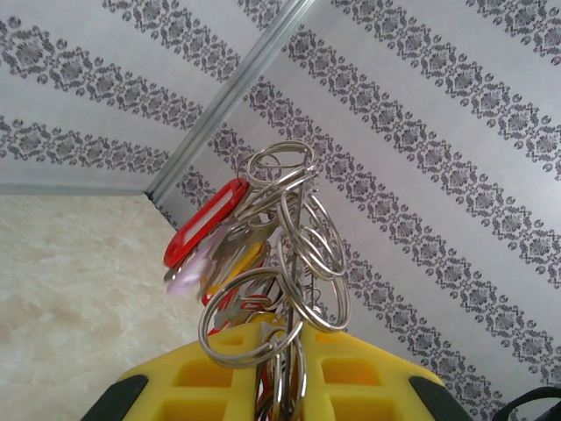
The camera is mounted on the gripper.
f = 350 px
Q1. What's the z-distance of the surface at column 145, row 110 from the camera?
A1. About 65.4 cm.

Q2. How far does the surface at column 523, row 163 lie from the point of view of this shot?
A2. About 60.2 cm.

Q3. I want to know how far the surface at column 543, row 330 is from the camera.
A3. About 60.4 cm.

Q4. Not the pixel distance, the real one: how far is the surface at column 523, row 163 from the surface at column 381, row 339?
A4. About 42.4 cm.

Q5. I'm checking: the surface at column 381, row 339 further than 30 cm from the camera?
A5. Yes.

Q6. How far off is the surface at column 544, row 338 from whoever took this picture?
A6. About 60.4 cm.

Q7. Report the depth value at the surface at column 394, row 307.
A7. About 69.2 cm.

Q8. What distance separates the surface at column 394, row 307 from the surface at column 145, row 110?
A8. About 62.3 cm.

